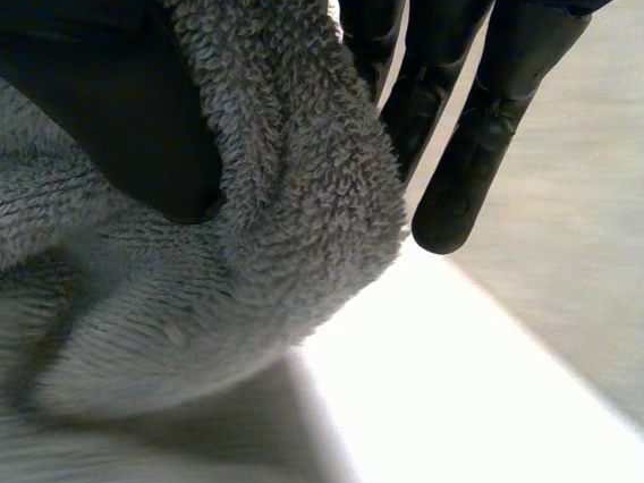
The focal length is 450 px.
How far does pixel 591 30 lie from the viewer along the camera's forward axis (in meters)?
0.53

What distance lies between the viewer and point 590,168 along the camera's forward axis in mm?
507

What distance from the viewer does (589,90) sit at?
0.52 m

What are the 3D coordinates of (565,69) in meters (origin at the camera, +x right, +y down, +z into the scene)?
(0.291, -0.206, 0.541)

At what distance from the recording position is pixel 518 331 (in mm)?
524

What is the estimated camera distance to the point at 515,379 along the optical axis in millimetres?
401

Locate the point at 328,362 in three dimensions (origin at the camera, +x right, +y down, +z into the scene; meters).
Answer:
(0.004, 0.074, 0.274)

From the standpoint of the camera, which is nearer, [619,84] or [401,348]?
[401,348]

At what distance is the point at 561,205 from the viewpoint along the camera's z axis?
524mm

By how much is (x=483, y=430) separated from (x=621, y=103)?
15.74 inches

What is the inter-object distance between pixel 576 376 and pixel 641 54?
13.82 inches

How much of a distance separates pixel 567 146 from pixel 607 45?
0.12 meters

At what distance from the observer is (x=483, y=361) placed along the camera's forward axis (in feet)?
1.31

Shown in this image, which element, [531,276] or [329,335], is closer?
[329,335]

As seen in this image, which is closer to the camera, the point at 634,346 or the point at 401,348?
the point at 401,348

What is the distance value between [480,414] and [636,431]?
241 mm

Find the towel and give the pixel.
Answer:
(287,198)

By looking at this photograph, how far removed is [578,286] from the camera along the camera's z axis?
0.50 m
